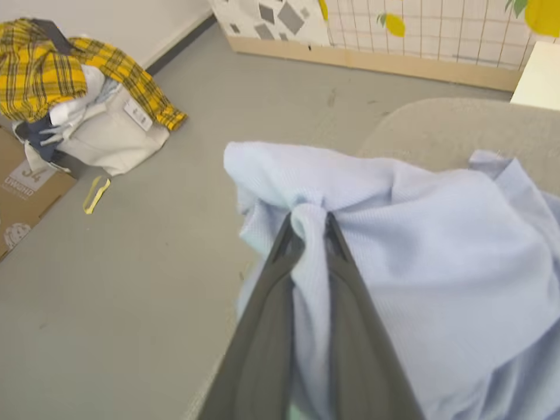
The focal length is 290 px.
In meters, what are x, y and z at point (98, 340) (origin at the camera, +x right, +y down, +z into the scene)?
(-0.481, 0.348, 0.783)

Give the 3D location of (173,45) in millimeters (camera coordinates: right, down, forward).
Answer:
(-561, -870, 1488)

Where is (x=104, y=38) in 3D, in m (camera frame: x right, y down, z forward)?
(-0.788, -0.773, 1.270)

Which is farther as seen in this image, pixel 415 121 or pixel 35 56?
pixel 35 56

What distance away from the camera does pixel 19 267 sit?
1085mm

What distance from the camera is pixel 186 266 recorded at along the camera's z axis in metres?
0.805

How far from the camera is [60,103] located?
0.800 meters

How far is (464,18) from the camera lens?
2.002 ft

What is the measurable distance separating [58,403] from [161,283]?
375 mm

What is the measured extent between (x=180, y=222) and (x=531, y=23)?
101.1cm

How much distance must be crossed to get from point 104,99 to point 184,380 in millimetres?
847

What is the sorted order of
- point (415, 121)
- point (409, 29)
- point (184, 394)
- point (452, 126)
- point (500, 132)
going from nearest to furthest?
1. point (500, 132)
2. point (452, 126)
3. point (415, 121)
4. point (184, 394)
5. point (409, 29)

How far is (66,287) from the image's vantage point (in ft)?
3.066

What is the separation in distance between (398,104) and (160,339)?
0.896 meters

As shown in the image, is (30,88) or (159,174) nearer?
(30,88)

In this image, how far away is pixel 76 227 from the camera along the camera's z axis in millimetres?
1075

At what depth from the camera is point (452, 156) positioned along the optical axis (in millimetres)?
260

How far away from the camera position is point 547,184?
20.9cm

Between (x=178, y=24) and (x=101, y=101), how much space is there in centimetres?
86.2

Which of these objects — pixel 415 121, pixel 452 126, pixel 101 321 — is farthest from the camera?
pixel 101 321

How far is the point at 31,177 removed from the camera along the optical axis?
109.1 cm

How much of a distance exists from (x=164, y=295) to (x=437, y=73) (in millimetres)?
977
